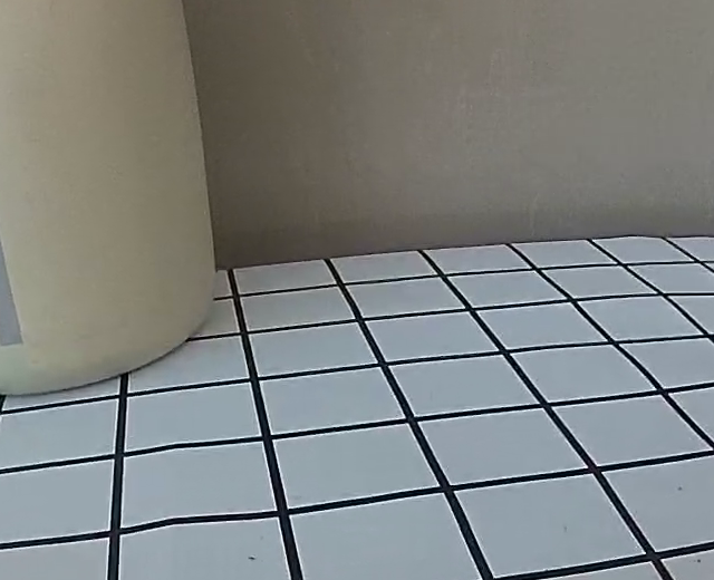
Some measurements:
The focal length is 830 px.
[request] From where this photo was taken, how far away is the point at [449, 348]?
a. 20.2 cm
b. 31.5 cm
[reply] b. 31.5 cm
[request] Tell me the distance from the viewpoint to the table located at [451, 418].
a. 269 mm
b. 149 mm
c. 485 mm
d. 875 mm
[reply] a. 269 mm
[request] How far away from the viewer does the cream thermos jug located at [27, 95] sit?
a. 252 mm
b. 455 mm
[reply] a. 252 mm
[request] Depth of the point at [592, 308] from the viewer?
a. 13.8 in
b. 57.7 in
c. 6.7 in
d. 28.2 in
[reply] a. 13.8 in
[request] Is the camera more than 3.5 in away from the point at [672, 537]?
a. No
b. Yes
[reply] b. Yes
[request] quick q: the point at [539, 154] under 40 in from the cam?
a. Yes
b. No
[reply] a. Yes
